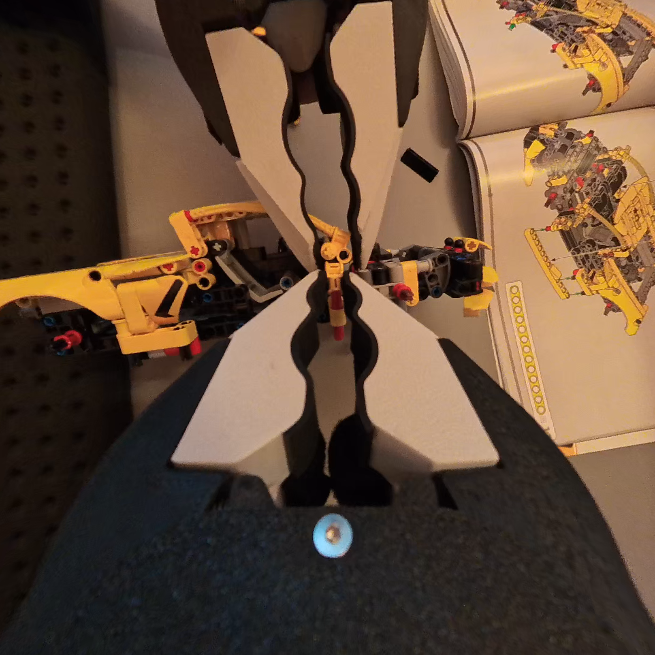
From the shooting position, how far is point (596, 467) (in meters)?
0.26

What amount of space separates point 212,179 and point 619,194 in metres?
0.32

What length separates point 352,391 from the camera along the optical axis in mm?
262

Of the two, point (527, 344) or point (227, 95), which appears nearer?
point (227, 95)

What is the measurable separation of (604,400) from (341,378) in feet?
0.69

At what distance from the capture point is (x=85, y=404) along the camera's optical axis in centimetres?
24.7

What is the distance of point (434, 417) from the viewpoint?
7.3cm

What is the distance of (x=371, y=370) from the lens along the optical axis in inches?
3.35

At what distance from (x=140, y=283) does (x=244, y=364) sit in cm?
8.5

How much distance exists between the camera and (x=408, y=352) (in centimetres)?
9.0

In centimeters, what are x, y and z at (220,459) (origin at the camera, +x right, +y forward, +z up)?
(-2.1, 6.7, -2.6)

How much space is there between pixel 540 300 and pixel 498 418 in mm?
232

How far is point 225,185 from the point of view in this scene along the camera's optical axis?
0.871ft

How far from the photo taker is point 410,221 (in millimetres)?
262

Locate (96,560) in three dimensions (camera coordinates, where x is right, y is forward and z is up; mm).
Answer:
(-35, 54, -36)

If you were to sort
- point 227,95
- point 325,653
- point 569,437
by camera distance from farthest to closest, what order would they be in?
point 569,437 > point 227,95 > point 325,653

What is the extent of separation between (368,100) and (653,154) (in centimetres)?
25.5

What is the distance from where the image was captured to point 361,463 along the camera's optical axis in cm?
25.7

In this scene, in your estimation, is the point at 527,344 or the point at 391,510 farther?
the point at 527,344

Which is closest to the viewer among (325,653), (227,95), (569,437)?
(325,653)

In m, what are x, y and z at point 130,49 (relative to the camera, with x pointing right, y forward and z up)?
(-0.165, 0.267, 0.234)

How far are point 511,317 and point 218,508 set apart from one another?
26.2 cm
